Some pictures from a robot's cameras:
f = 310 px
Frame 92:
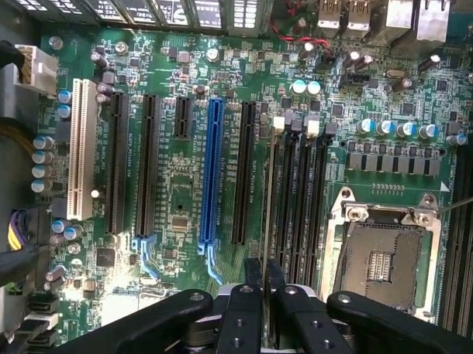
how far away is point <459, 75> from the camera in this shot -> 198 mm
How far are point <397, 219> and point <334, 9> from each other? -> 137 mm
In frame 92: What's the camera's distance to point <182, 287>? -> 200 mm
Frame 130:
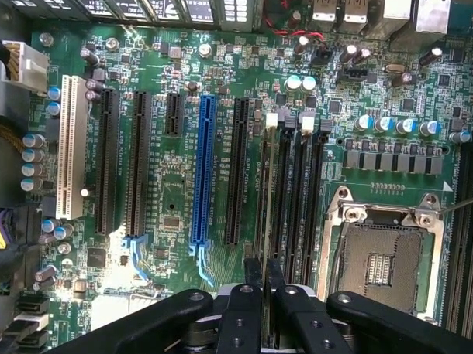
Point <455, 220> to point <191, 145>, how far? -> 174 mm
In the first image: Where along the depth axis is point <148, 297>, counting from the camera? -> 195 mm
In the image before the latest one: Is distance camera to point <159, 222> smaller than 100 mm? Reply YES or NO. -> NO
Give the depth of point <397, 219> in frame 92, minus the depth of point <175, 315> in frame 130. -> 106 mm
